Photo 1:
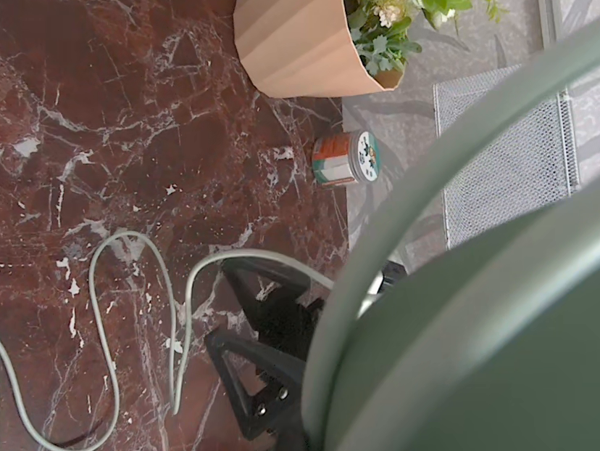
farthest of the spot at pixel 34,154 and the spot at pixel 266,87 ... spot at pixel 266,87
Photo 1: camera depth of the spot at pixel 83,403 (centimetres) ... 47
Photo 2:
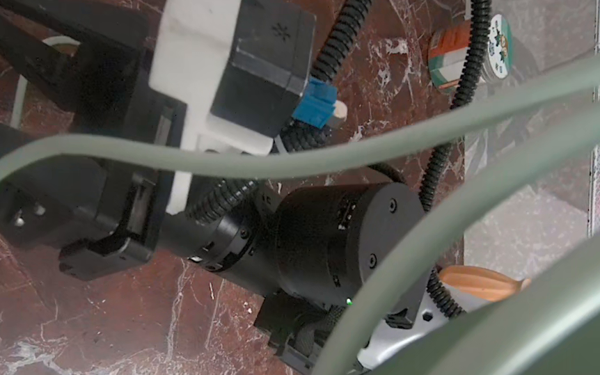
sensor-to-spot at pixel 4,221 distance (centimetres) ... 20
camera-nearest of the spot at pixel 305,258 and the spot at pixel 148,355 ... spot at pixel 305,258
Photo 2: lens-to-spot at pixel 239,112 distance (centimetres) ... 16
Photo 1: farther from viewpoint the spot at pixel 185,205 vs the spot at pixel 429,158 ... spot at pixel 185,205
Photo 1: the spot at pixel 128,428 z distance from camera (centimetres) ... 50
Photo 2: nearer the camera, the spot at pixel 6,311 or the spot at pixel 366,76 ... spot at pixel 6,311
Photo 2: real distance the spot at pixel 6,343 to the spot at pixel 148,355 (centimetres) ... 11
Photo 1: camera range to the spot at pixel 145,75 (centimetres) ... 53
